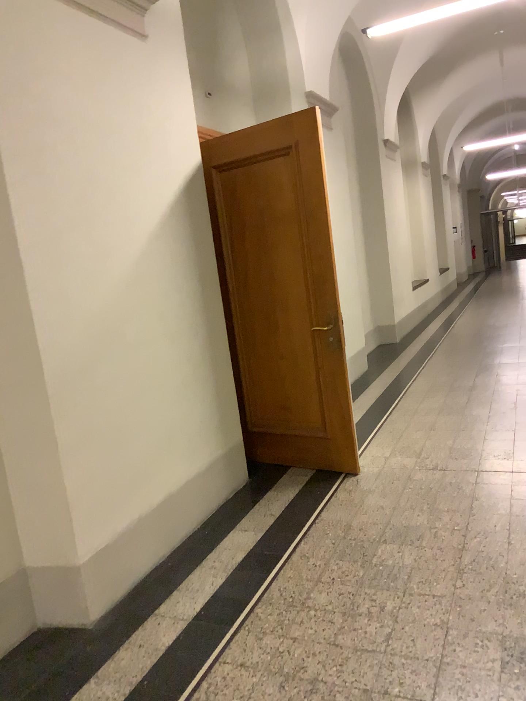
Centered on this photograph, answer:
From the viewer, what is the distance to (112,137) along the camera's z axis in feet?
9.58

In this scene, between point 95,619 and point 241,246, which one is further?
point 241,246

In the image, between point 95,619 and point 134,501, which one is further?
point 134,501

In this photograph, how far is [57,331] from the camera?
2494 mm

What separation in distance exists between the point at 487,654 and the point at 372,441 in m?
2.42

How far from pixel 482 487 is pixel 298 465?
4.16 feet

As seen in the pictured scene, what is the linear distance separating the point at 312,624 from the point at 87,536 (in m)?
1.06

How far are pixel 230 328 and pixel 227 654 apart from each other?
7.85 feet

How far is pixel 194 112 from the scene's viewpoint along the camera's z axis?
377 centimetres

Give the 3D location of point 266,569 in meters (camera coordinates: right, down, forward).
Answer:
(0.02, 1.10, 2.82)

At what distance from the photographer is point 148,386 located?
3.07 m

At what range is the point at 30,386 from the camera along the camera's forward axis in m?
2.49

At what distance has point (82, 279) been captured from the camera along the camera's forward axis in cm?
266

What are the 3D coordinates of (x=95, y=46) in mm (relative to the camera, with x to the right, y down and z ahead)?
(-810, -1447, 2846)

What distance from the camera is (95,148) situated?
9.19 feet

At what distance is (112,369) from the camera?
9.26 feet

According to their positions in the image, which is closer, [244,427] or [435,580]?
[435,580]

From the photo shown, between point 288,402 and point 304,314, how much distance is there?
66cm

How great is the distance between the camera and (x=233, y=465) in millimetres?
3922

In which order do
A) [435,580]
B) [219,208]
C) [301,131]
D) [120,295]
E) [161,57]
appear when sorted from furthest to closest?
[219,208]
[301,131]
[161,57]
[120,295]
[435,580]

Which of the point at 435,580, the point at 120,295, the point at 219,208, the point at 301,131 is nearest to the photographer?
the point at 435,580

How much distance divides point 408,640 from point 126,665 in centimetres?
109

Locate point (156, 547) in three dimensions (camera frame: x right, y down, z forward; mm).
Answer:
(-551, 1070, 3043)
